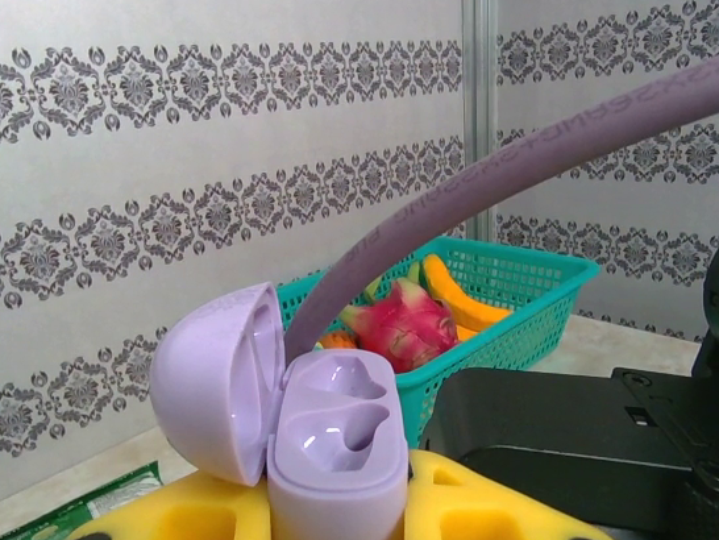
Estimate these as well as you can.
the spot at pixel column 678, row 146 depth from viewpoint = 65.2 centimetres
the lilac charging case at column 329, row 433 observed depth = 8.0 centimetres
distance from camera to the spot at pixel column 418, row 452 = 8.7 centimetres
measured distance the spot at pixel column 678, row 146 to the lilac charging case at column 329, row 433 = 71.6 centimetres
